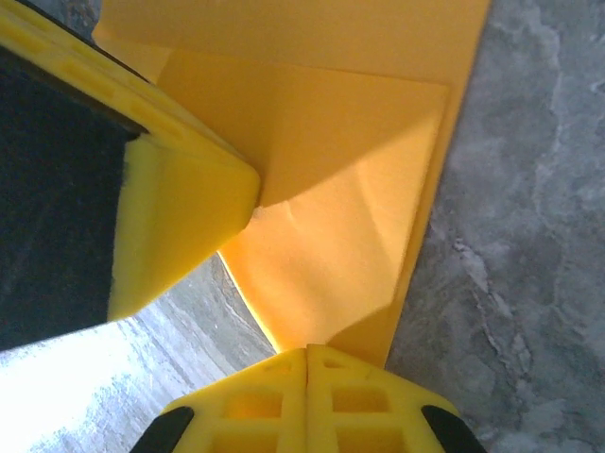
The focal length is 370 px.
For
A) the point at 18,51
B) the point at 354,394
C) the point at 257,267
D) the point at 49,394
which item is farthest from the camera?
the point at 49,394

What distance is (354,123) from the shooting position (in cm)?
7.6

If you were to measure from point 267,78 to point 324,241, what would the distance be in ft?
0.128

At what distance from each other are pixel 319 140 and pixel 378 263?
1.16 inches

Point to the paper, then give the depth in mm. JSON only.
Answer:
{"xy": [350, 198], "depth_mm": 79}

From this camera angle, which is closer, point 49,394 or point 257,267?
point 257,267

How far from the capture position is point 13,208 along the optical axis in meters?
0.050

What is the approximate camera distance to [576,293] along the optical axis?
0.065m

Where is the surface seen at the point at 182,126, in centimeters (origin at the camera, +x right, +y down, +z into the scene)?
(-2.4, -2.0, 7.2)

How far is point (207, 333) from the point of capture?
111 mm

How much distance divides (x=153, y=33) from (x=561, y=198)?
0.101m

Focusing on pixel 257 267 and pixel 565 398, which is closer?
pixel 565 398

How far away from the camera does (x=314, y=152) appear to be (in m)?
0.081

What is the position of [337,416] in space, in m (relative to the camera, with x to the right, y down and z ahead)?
(0.006, 0.031, 0.060)

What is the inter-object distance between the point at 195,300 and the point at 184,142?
0.059 m

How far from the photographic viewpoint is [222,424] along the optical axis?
0.193 ft

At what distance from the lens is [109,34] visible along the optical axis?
10.2 cm

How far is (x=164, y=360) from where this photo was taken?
0.403 feet
